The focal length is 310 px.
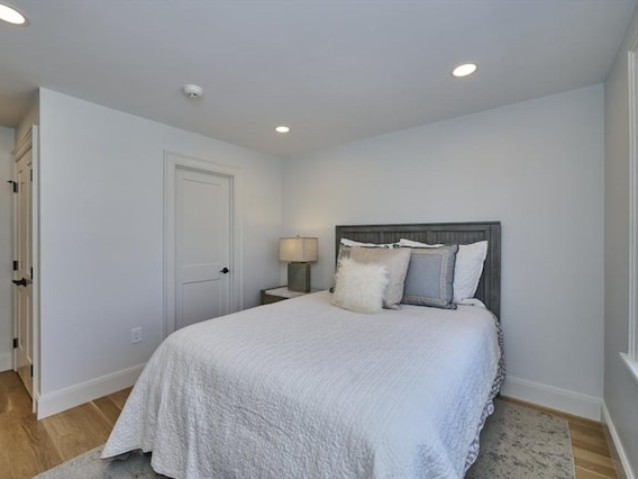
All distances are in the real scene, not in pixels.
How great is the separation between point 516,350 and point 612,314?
0.72 metres

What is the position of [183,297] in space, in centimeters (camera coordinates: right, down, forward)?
(-138, 59, 310)

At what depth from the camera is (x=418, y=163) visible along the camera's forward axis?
2.93 meters

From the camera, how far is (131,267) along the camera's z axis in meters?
2.61

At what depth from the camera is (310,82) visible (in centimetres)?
210

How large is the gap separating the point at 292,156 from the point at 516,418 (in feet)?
11.1

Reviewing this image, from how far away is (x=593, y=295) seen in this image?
2178mm

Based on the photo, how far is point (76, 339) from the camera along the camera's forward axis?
2.30 metres

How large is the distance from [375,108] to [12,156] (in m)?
3.42

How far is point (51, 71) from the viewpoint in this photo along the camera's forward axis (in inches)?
75.1

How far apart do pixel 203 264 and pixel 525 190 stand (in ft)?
9.87

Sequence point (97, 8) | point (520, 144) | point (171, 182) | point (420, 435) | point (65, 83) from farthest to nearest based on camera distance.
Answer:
point (171, 182) → point (520, 144) → point (65, 83) → point (97, 8) → point (420, 435)

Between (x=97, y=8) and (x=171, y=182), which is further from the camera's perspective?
(x=171, y=182)

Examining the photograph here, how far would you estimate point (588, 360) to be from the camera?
2.21 meters

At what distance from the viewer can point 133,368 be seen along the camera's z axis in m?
2.64

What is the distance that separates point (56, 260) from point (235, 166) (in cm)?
188

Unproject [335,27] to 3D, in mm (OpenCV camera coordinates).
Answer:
(78, -1055, 1542)

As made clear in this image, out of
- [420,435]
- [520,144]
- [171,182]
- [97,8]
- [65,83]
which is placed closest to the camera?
[420,435]

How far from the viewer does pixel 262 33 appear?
1.58 meters

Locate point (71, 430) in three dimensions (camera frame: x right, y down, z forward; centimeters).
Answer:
(-164, 126, 200)

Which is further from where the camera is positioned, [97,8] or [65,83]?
[65,83]

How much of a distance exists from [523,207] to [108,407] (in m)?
3.52

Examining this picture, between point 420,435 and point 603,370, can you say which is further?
point 603,370
